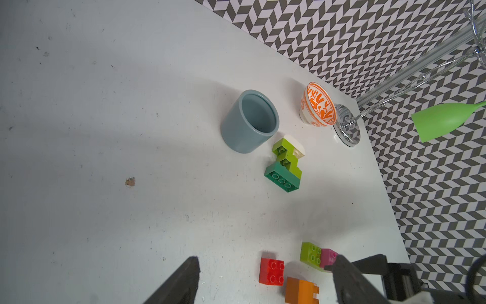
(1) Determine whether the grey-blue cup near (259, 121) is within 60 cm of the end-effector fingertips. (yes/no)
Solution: yes
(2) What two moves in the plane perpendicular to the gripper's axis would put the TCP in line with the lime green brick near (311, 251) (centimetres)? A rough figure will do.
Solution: Go 10 cm right and 19 cm down.
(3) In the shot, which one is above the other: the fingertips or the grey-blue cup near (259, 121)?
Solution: In the shot, the grey-blue cup near (259, 121) is above the fingertips.
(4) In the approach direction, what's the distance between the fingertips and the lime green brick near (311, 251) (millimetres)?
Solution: Still 146 mm.
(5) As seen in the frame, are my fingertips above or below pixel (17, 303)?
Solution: In the frame, the fingertips are above pixel (17, 303).
